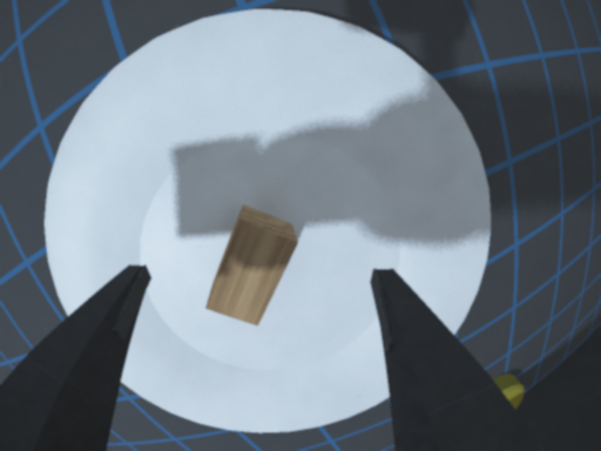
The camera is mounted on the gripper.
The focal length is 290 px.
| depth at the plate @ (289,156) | 12.1 centimetres. |
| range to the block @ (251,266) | 10.9 centimetres. |
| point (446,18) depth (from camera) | 11.0 centimetres. |
